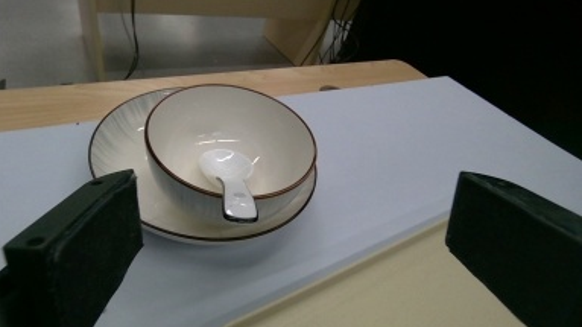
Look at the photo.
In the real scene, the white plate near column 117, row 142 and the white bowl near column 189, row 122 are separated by 0.067 metres, point to point.
